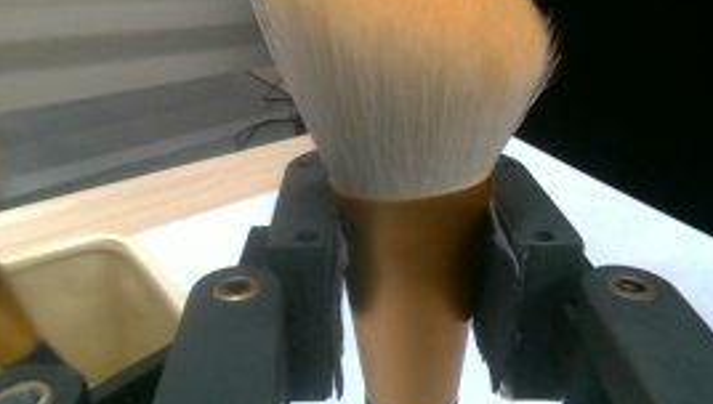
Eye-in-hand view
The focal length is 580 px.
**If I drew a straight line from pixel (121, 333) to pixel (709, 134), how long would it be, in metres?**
~1.156 m

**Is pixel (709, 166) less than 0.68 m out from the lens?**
no

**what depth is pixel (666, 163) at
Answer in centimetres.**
~118.0 cm

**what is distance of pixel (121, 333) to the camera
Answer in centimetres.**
~26.5 cm

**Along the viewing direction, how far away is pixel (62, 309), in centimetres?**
~24.7 cm

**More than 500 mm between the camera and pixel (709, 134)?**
yes

